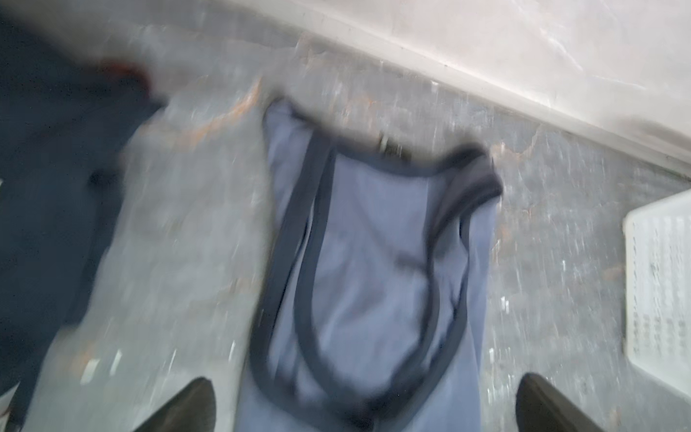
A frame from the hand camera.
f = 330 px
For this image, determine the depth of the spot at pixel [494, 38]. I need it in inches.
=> 11.9 in
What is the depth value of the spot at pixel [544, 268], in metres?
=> 0.377 m
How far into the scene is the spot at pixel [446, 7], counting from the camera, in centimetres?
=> 27.5 cm
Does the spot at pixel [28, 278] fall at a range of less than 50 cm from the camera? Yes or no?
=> yes
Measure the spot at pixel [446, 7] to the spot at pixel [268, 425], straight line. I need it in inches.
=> 13.8 in
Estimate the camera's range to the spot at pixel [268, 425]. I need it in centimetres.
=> 25.7 cm
